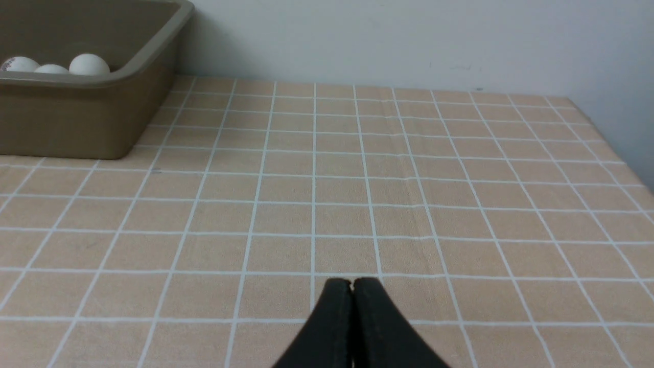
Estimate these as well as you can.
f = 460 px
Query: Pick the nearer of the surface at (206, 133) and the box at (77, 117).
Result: the box at (77, 117)
